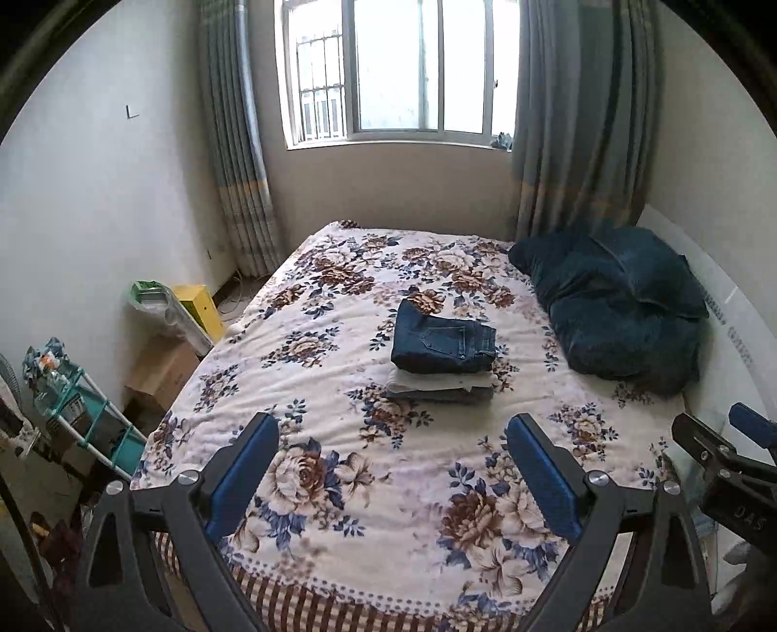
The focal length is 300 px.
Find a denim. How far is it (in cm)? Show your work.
Pixel: (427, 343)
Endpoints: (394, 331), (492, 362)
Apparent size = √((492 − 394)² + (362 − 331)²) = 103 px
Real size ≈ 26.4 cm
Distance = focal length × real size / apparent size = 300 × 26.4 / 103 = 76.9 cm
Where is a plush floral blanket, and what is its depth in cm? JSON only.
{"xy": [387, 514], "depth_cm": 55.6}
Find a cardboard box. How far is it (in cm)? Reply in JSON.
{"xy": [165, 365], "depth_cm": 120.0}
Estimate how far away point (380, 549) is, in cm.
49.0
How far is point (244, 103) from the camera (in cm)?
124.7
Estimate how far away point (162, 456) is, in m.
0.62
